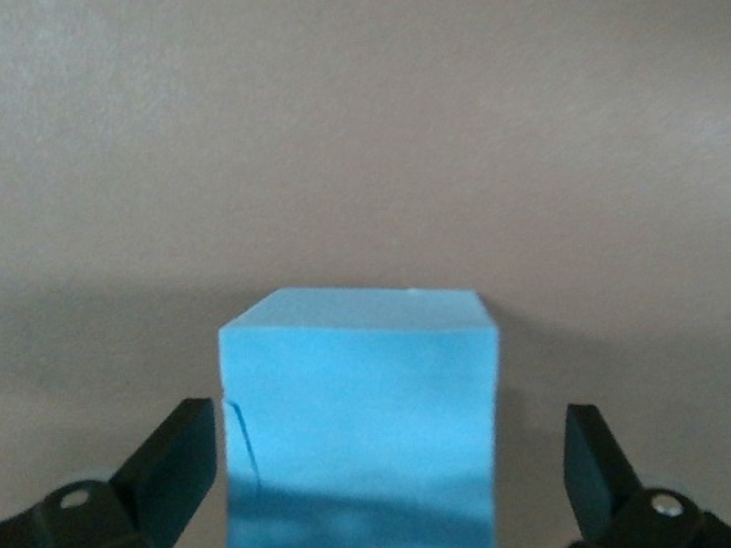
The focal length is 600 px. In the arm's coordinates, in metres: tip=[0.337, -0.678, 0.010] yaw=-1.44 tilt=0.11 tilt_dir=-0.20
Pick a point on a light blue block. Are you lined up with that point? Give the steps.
Light blue block: at (360, 406)
Going straight down, the gripper lands at: (391, 438)
Error right in the image ~ -0.005 m
Error up in the image ~ 0.021 m
Image right, in the arm's axes = (cos(yaw), sin(yaw)) = (cos(-1.44), sin(-1.44)) = (0.130, -0.991)
Image up, in the arm's axes = (-sin(yaw), cos(yaw)) = (0.991, 0.130)
Move = error right * image right + error up * image up = -0.005 * (0.130, -0.991) + 0.021 * (0.991, 0.130) = (0.020, 0.008) m
Target = tip + move = (0.337, -0.678) + (0.020, 0.008) = (0.357, -0.670) m
Length of the move = sqrt(0.020**2 + 0.008**2) = 0.022 m
Lined up (within 0.02 m)? 0.022 >= 0.02, so no
